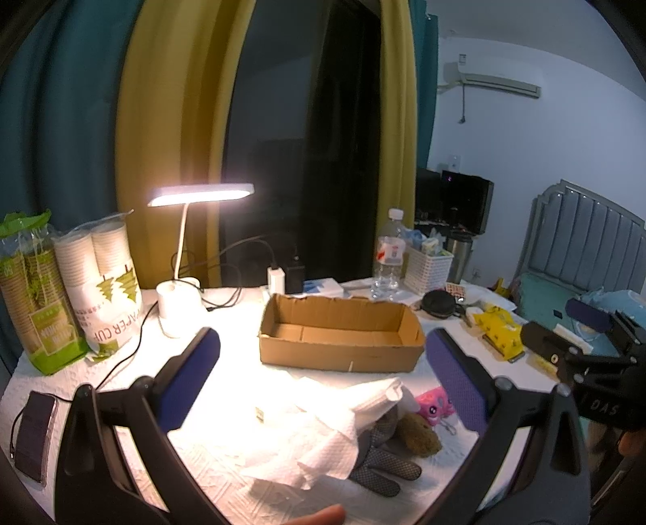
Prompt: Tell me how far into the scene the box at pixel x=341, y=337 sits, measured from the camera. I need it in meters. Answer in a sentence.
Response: Measured from the camera, the box at pixel x=341, y=337 is 0.452 m away.

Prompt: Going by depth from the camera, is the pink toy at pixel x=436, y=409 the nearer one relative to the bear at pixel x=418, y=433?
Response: No.

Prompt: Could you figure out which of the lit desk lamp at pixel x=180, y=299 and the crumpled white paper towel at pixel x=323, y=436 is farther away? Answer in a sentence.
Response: Measured from the camera, the farther of the lit desk lamp at pixel x=180, y=299 and the crumpled white paper towel at pixel x=323, y=436 is the lit desk lamp.

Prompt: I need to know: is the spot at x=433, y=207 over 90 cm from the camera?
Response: Yes.

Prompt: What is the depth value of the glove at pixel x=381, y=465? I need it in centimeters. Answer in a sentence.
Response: The distance between the lens and the glove at pixel x=381, y=465 is 20.4 cm.

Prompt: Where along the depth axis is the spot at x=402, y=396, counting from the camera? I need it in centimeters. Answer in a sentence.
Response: The z-distance from the camera to the spot at x=402, y=396 is 25.3 cm.

